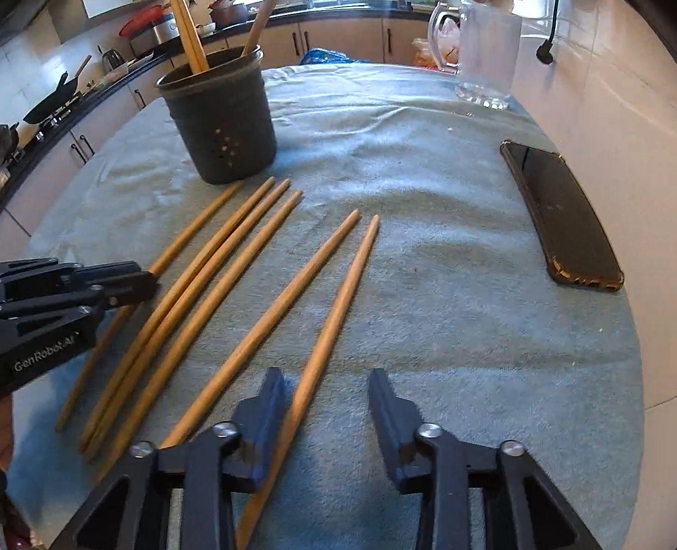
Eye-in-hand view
how much behind the dark phone at x=561, y=214 is the spot at x=465, y=87
Report lengths in millimetres. Leave out the unit.
Answer: 128
Can you tell how far the black holder at x=223, y=121 is from the camera (millimetres)? Leave out the unit.
Answer: 168
Work out how far the spot at x=401, y=164 is from the dark phone at x=561, y=214. Report lengths in millimetres. Leave out the unit.
Answer: 136
Between the spot at x=501, y=198 and the blue-green towel at x=445, y=329, which is at greater depth?
Answer: spot at x=501, y=198
dist the black holder at x=223, y=121 to the blue-green towel at x=445, y=329 (millimetres)? Leave out the unit.
Answer: 194
